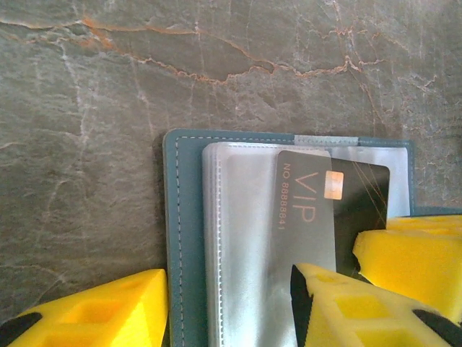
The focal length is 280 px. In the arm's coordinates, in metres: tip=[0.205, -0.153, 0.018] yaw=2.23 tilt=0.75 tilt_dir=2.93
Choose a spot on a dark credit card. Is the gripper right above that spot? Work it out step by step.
Dark credit card: pixel (303, 210)
Where the gripper would land: (228, 278)
Offset right in the image ≈ 0.032 m
Offset up in the image ≈ 0.021 m
Image right, in the arm's axes = (cos(yaw), sin(yaw)) = (cos(2.23), sin(2.23)) = (-0.612, 0.790)
Image up, in the arm's axes = (-sin(yaw), cos(yaw)) = (-0.790, -0.612)
Move = offset right × image right + offset up × image up = 0.032 × (-0.612, 0.790) + 0.021 × (-0.790, -0.612) = (-0.036, 0.012) m
Target = tip + move = (0.205, -0.153) + (-0.036, 0.012) = (0.169, -0.141) m
Length of the move = √((-0.036)² + 0.012²) = 0.038 m
Lined up (within 0.02 m)? 0.038 ≥ 0.02, so no
